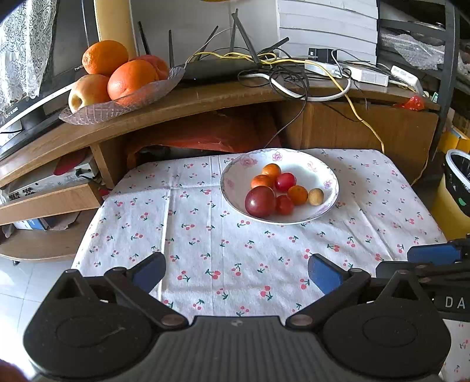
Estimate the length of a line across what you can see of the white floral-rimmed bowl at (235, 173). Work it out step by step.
Real size ≈ 17.9 cm
Opposite edges: (220, 185), (339, 188)
Size in the image = √((339 − 220)² + (188 − 185)²) = 119 px
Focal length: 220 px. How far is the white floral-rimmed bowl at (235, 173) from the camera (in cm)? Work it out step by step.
Distance = focal length × real size ÷ size in the image = 220 × 17.9 ÷ 119 = 33.1 cm
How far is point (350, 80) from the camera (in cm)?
35.2
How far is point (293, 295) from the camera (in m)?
0.225
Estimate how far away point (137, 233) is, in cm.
30.0
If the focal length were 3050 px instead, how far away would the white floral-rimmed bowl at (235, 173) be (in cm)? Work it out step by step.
Distance = focal length × real size ÷ size in the image = 3050 × 17.9 ÷ 119 = 458.8 cm
